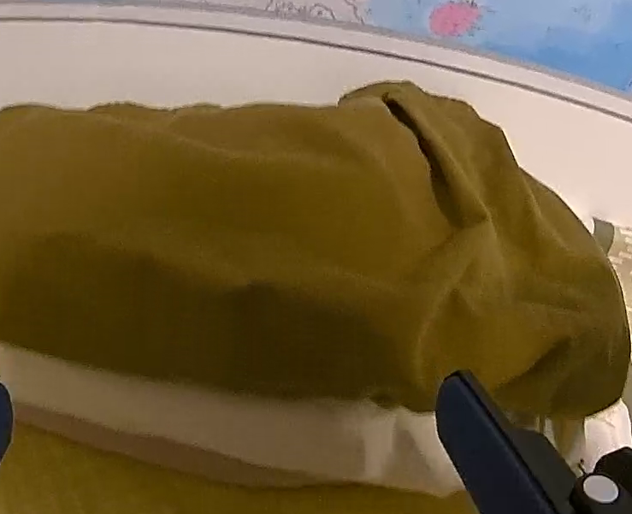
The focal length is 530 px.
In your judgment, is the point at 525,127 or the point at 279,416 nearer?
the point at 279,416

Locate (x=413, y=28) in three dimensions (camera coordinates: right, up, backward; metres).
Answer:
(0.074, 0.159, -0.344)

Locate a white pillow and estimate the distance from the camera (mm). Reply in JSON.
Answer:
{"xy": [220, 422], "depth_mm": 181}

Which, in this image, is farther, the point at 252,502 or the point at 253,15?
the point at 253,15

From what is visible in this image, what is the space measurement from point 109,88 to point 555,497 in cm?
39.7

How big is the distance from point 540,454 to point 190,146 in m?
0.194

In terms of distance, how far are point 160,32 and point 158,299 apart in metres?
0.264

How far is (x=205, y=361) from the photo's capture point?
0.565 ft

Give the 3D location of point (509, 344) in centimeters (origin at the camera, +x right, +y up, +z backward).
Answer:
(6.8, -3.0, -17.2)

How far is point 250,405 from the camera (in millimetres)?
179

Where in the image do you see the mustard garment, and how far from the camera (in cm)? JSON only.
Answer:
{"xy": [203, 241], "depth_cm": 18.4}

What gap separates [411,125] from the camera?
0.273 metres

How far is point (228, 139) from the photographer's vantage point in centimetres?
24.5

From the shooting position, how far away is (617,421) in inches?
10.89

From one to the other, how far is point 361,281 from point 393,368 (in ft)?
0.100

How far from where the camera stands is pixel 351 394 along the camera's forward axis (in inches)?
6.99

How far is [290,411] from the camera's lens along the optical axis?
0.181 metres

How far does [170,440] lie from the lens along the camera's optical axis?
0.663ft
